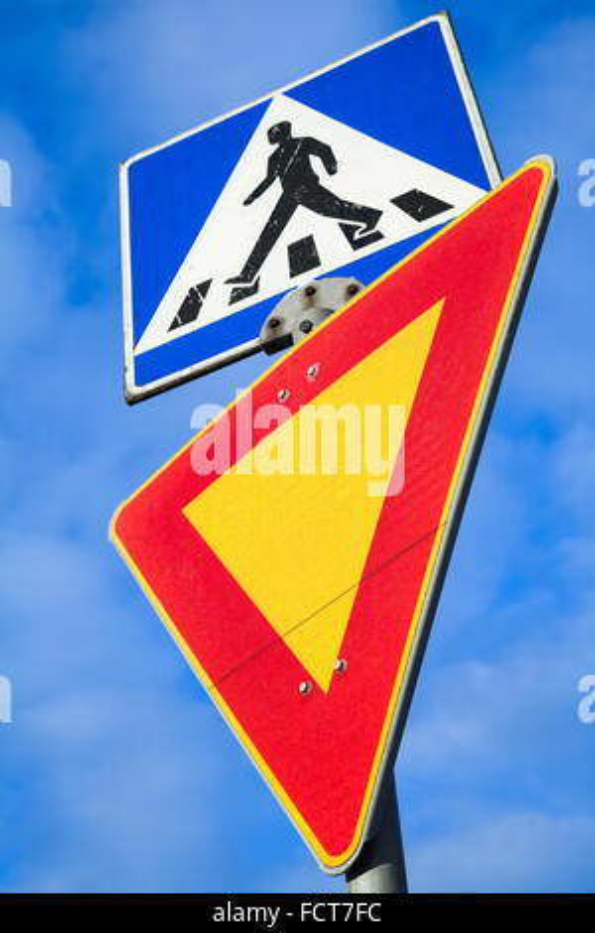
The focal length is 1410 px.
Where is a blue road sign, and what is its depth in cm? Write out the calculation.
Pixel: (292, 201)
Edges: (125, 320), (467, 78)
Size in the image = sqrt((467 - 125)^2 + (320 - 78)^2) = 419 px
Physical size ≈ 64.7 cm
Distance = focal length * physical size / size in the image = 1410 * 64.7 / 419 = 217.7 cm
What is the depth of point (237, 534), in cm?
165.1
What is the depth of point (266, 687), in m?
1.530
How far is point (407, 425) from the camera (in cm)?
153.4
